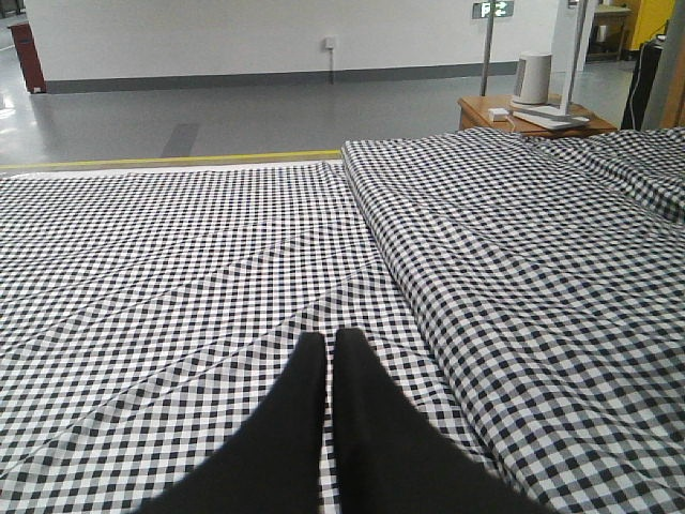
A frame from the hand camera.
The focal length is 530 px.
Judging by eye, the point at 252,239 is 1.11m from the camera.
Between the point at 96,318 and the point at 285,184, the one lying at greater depth is the point at 285,184.
The distance from the camera to the point at 581,145 is 1.46m.
Between the point at 545,353 and the point at 421,162, the lens is nearest to the point at 545,353.
The distance between the lens and the point at 122,197 is 1.33m.
